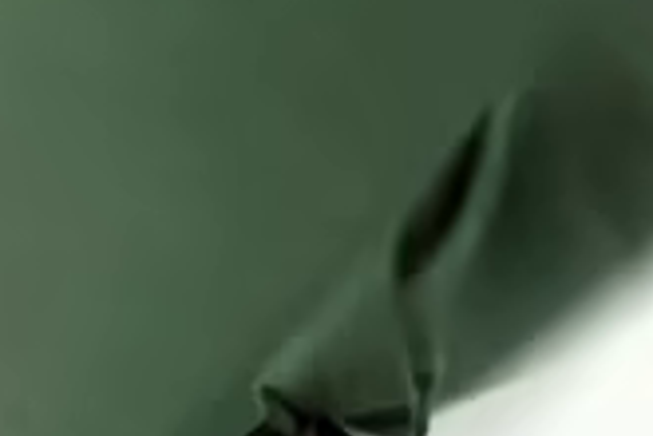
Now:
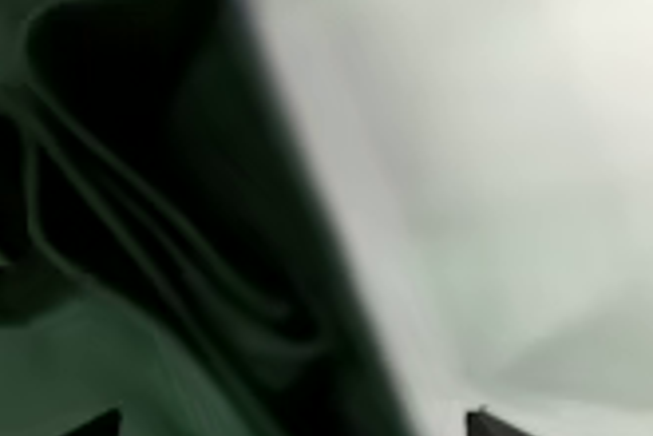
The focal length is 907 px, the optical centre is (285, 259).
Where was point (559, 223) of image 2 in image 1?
out of view
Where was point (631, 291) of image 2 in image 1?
out of view
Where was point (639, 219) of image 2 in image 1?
out of view
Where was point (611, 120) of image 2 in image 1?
out of view
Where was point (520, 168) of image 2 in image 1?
out of view
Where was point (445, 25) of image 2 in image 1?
out of view
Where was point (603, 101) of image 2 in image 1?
out of view
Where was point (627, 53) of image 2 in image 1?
out of view
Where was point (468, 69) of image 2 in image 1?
out of view
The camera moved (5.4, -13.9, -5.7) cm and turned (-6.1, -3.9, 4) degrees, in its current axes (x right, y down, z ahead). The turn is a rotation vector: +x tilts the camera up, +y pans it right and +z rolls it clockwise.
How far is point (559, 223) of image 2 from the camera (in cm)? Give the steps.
Match in image 1: out of view, so can't triangulate
Depth by eye: about 15.1 cm
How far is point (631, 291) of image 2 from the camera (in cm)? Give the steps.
Match in image 1: out of view, so can't triangulate
Depth by eye: about 14.9 cm
